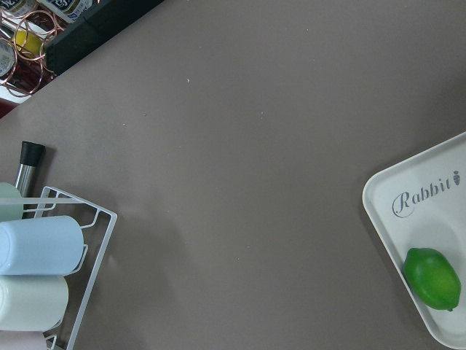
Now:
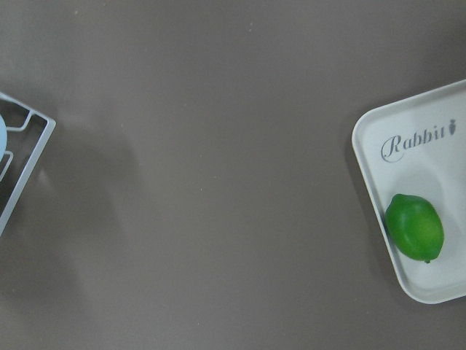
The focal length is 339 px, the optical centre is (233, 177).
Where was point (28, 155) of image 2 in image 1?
[98, 245]
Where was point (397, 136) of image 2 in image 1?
[405, 193]
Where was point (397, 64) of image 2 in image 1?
[394, 129]
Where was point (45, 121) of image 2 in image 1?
[109, 215]
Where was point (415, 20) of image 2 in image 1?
[404, 87]
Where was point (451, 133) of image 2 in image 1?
[457, 184]
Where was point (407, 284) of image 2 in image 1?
[437, 332]
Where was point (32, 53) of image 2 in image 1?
[94, 162]
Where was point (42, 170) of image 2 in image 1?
[110, 255]
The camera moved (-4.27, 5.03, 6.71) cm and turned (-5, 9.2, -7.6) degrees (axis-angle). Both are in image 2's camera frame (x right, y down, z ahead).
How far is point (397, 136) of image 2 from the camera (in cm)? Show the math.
Same point in image 1: (405, 193)
Lens distortion: small
Corrected for the turn = (405, 193) rotated by (5, -9.2, 7.6) degrees = (340, 181)
Disparity in x = 340 - 397 = -57 px
Pixels from centre = 340 - 233 = 107 px
Depth = (focal length * move right - pixels from centre * move ahead) / disparity = (339 * (-4.27) - 107 * 6.71) / (-57) = (-1447.53 - 717.97) / (-57) = -2165.5 / (-57) = 38.0 cm
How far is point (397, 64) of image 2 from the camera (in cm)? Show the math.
Same point in image 1: (394, 129)
Lens distortion: small
Corrected for the turn = (394, 129) rotated by (5, -9.2, 7.6) degrees = (340, 120)
Disparity in x = 340 - 397 = -57 px
Pixels from centre = 340 - 233 = 107 px
Depth = (focal length * move right - pixels from centre * move ahead) / disparity = (339 * (-4.27) - 107 * 6.71) / (-57) = (-1447.53 - 717.97) / (-57) = -2165.5 / (-57) = 38.0 cm
